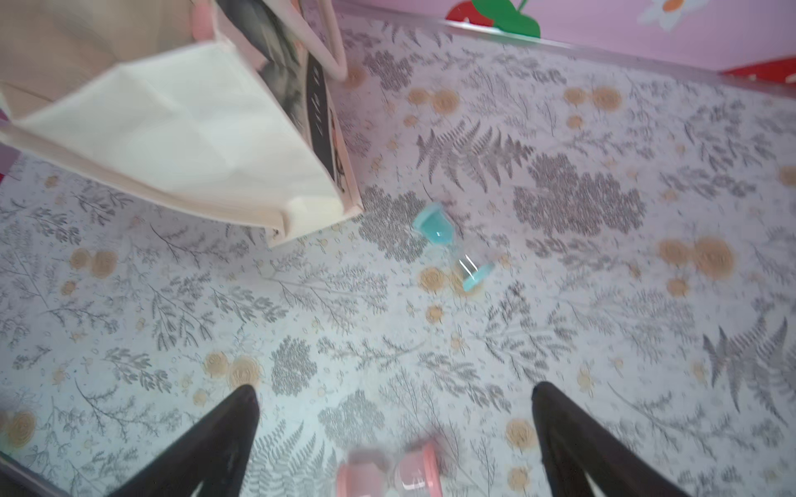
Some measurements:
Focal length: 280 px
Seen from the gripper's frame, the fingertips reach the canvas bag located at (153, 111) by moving 0.138 m left, 0.080 m up and 0.109 m forward.
